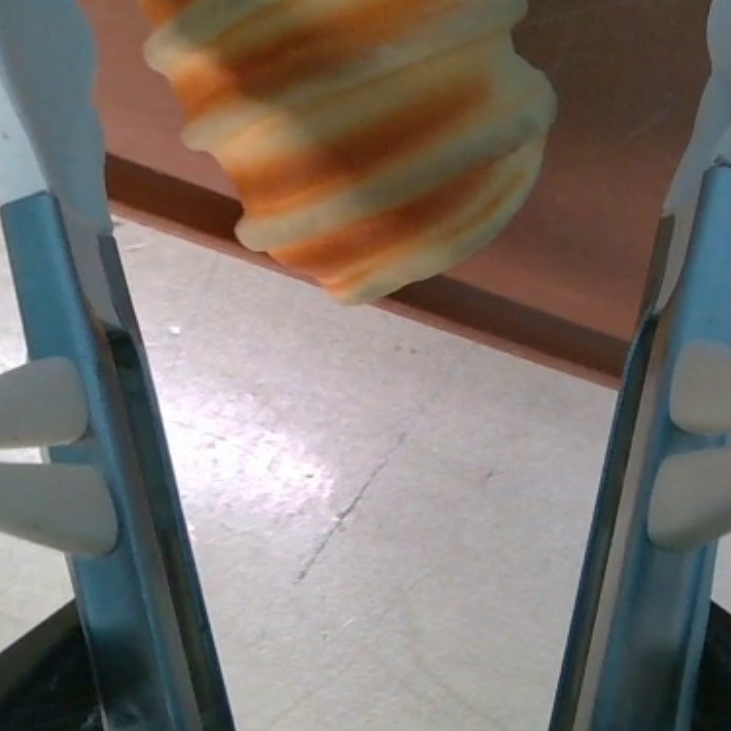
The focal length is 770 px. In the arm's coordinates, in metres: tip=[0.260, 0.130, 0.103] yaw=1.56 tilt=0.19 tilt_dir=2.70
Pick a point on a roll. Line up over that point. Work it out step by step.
Roll: at (338, 86)
Spot straight below the gripper: (356, 365)
Offset right in the picture ≈ -0.004 m
Offset up in the picture ≈ 0.064 m
Picture right, in the arm's axes = (cos(yaw), sin(yaw)) = (cos(1.56), sin(1.56)) = (0.011, 1.000)
Picture up, in the arm's axes = (-sin(yaw), cos(yaw)) = (-1.000, 0.011)
Move = offset right × picture right + offset up × picture up = -0.004 × (0.011, 1.000) + 0.064 × (-1.000, 0.011) = (-0.064, -0.003) m
Target = tip + move = (0.260, 0.130) + (-0.064, -0.003) = (0.196, 0.127) m
Distance to move = √((-0.064)² + (-0.003)²) = 0.064 m
Lined up before the move (within 0.02 m)? 0.064 ≥ 0.02, so no
